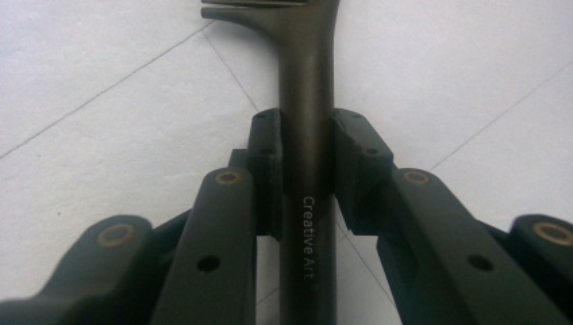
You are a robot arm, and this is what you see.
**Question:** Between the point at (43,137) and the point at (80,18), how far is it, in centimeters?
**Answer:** 4.3 centimeters

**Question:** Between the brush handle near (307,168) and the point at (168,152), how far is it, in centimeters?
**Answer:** 5.1 centimeters

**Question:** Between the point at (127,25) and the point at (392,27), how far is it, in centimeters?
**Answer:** 9.8 centimeters

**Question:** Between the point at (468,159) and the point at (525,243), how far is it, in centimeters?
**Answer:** 6.4 centimeters

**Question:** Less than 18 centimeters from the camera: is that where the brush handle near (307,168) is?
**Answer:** yes

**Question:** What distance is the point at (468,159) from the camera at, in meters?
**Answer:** 0.118 meters

